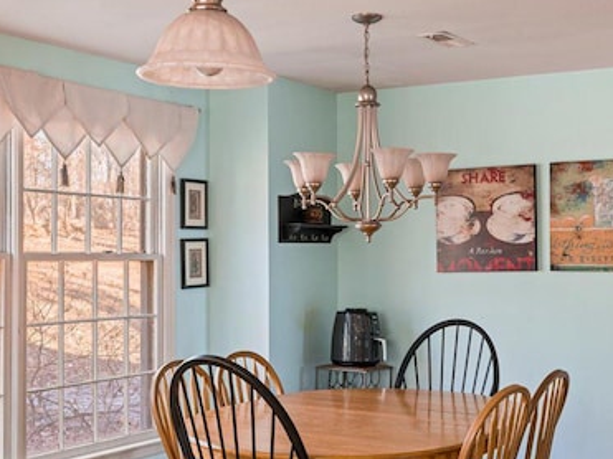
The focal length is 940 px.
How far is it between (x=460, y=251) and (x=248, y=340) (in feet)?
4.10

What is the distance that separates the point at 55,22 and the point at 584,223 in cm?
273

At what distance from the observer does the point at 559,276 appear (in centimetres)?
485

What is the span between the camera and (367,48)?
412 cm

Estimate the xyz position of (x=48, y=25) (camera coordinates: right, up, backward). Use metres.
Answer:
(-1.05, 0.83, -3.87)

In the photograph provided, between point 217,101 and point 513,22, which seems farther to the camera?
point 217,101

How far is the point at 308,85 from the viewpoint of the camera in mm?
5225

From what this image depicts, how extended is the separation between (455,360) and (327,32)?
1791mm

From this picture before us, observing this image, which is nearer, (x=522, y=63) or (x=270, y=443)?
(x=270, y=443)

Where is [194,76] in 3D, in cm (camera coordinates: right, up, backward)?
(-26, 35, -217)

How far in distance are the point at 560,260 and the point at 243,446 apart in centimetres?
248

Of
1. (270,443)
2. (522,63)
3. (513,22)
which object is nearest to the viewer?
(270,443)

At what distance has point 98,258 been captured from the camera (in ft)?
14.6

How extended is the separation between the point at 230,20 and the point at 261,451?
1453mm

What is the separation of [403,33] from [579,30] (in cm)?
73

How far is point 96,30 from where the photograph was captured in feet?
13.0

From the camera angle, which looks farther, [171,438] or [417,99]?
[417,99]

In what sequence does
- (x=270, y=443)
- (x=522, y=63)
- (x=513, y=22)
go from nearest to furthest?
(x=270, y=443) < (x=513, y=22) < (x=522, y=63)

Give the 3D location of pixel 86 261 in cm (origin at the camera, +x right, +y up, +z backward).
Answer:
(-103, -15, -442)

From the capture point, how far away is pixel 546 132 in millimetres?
4892

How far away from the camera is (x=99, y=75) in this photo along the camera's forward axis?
14.6 ft

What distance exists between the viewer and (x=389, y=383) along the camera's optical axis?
5316 millimetres

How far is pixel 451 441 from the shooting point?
2.97 metres
